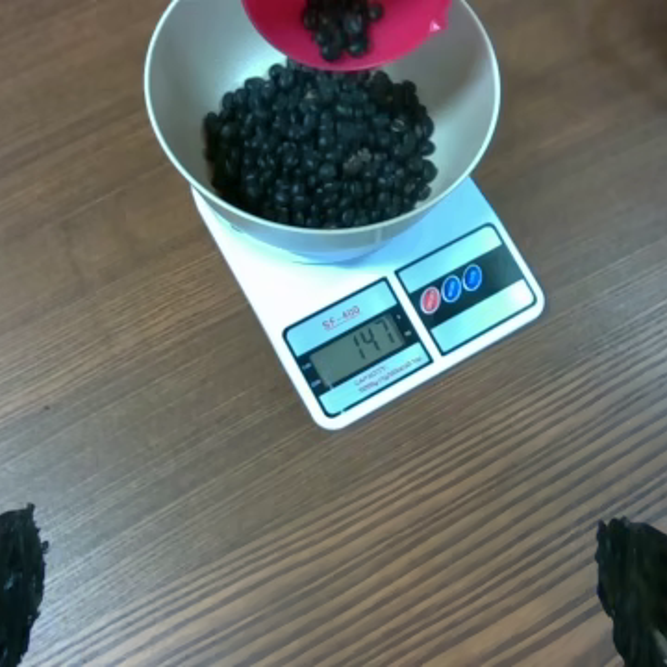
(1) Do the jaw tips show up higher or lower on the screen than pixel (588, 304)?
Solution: The jaw tips are lower in the frame.
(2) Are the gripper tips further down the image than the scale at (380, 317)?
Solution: Yes.
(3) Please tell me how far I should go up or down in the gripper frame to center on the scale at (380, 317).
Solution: The gripper's vertical error to the scale at (380, 317), expressed in its own frame, is 6.7 centimeters down.
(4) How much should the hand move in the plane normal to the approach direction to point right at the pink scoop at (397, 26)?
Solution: Shift 2.6 centimeters to the right and 7.8 centimeters up.
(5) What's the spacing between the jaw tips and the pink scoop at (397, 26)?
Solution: The pink scoop at (397, 26) is 22.6 centimeters away.
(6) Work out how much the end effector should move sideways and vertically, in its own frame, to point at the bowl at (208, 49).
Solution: The in-plane displacement from the gripper axis to the bowl at (208, 49) amounts to 6.7 centimeters to the left and 6.9 centimeters up.
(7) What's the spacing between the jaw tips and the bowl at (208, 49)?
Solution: The bowl at (208, 49) is 29.4 centimeters away.
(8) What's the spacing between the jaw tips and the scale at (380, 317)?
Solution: The scale at (380, 317) is 24.6 centimeters away.
